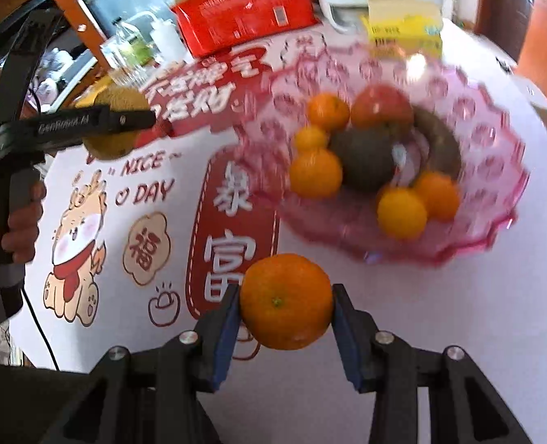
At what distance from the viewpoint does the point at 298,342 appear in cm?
9.9

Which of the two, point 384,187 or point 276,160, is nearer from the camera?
point 384,187

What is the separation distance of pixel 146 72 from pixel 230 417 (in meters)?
0.754

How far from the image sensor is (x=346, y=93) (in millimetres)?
262

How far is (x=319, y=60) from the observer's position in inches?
9.81

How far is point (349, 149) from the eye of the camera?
19.4 cm

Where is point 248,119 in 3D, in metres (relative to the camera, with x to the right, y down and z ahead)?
(-0.024, -0.095, 0.219)

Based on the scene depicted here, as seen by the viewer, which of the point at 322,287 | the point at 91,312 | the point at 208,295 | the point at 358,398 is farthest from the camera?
the point at 91,312

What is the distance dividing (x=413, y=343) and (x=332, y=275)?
3.69 inches

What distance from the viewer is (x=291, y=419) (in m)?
0.161

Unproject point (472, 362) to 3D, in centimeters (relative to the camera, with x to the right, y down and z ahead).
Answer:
(6.6, 4.7, 5.3)

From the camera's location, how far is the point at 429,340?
0.523 ft

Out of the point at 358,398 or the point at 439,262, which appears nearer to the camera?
the point at 439,262

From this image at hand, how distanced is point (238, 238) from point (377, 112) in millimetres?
181

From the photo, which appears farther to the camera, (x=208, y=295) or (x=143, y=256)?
(x=143, y=256)

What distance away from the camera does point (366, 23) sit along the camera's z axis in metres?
0.299

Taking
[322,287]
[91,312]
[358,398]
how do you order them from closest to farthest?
[322,287] → [358,398] → [91,312]

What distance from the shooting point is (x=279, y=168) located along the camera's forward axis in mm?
207

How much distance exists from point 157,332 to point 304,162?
21.9 cm

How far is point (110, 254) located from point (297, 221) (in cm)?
27.4

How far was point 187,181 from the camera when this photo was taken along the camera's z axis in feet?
0.978

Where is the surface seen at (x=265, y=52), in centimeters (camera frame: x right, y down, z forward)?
(-2.0, -32.8, 40.3)

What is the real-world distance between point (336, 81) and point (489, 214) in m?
0.224
